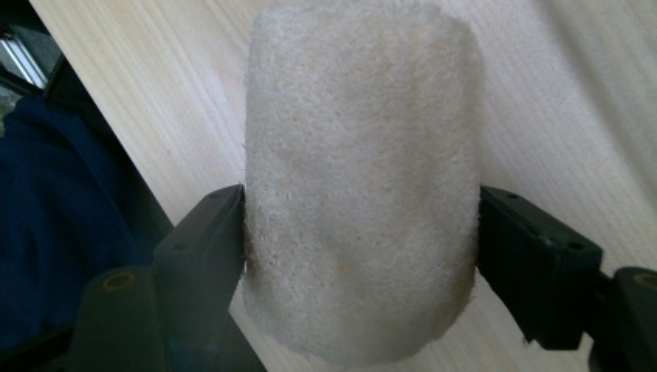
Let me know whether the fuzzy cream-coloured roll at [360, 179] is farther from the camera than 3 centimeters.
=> yes
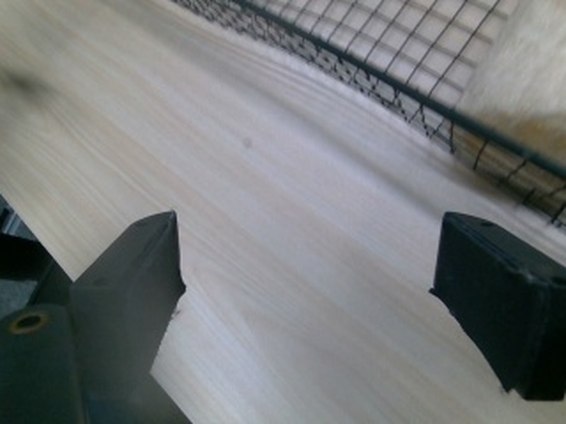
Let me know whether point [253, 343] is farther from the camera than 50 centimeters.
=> no
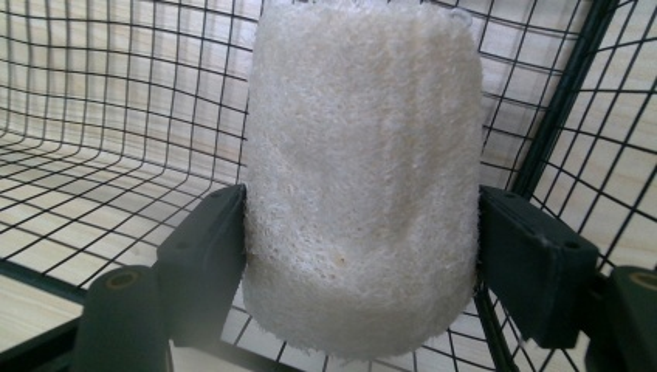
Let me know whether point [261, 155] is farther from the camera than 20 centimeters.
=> no
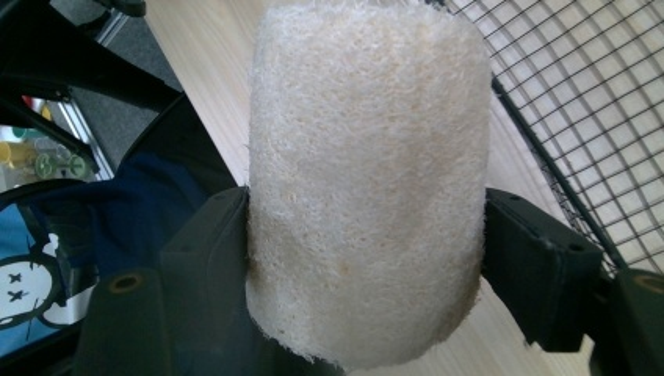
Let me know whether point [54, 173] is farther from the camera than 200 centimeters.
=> no
